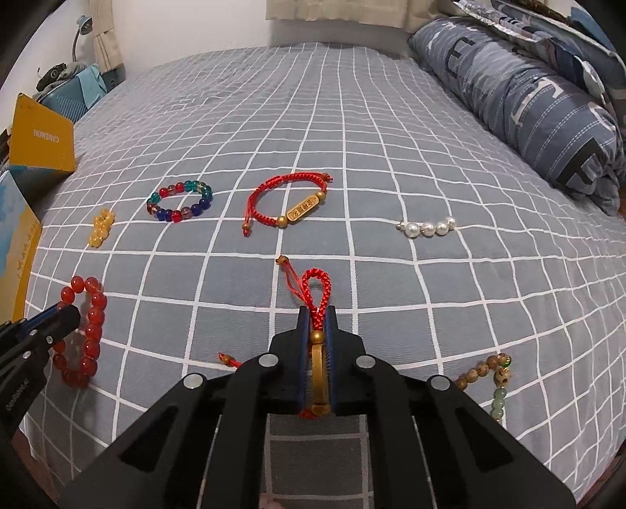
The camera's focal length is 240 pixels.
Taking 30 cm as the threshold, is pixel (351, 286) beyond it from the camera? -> No
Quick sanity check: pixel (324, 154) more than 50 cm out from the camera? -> No
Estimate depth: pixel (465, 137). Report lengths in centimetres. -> About 34.6 cm
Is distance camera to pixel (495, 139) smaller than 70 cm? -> Yes
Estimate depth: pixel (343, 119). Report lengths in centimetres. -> About 33.9 cm
